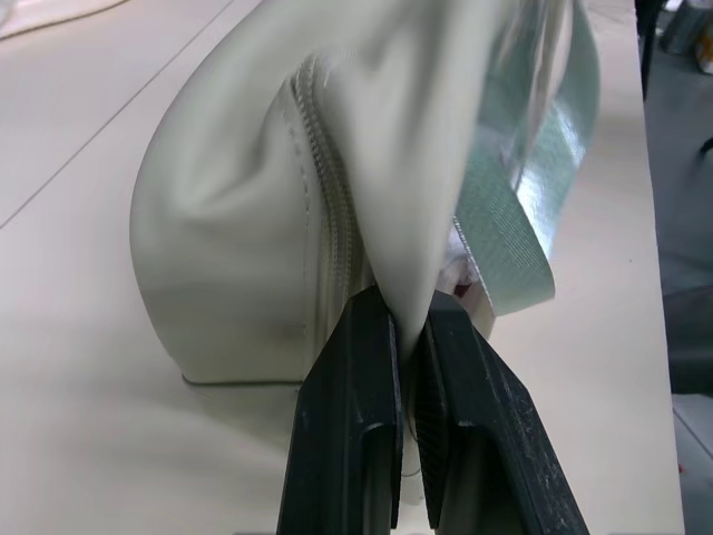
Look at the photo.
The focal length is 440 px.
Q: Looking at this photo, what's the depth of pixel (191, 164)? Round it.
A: 10 cm.
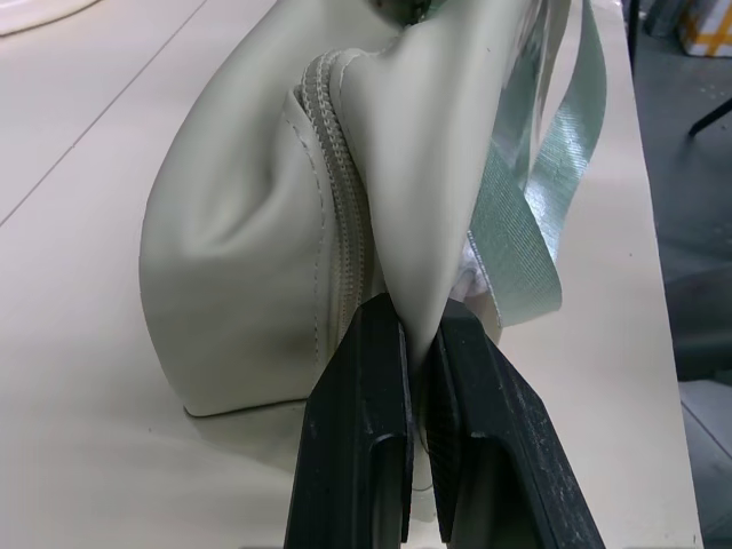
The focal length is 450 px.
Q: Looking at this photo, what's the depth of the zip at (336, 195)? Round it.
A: 9 cm.
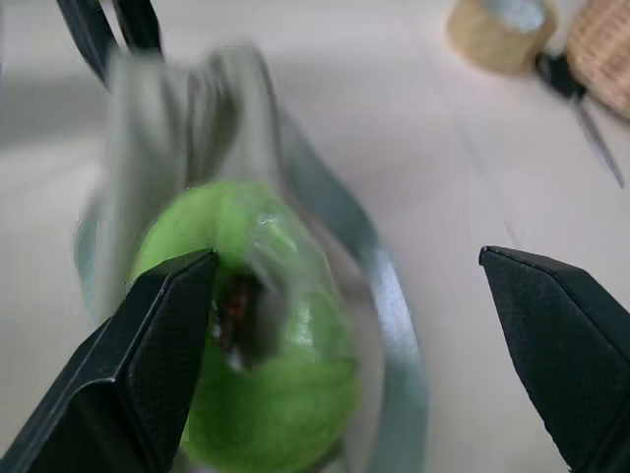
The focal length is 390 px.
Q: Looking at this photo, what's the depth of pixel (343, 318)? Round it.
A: 10 cm.
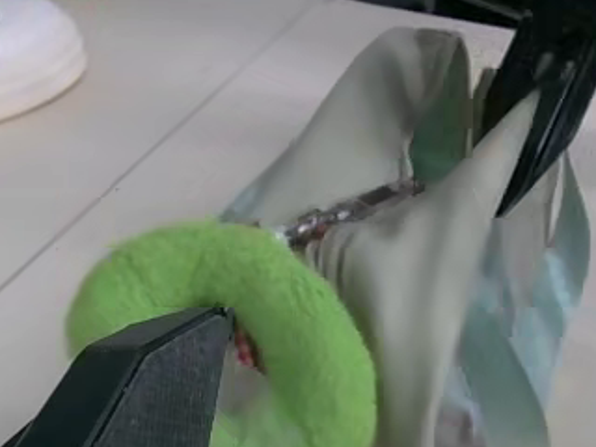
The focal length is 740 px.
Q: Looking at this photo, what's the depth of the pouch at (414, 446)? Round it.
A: 16 cm.
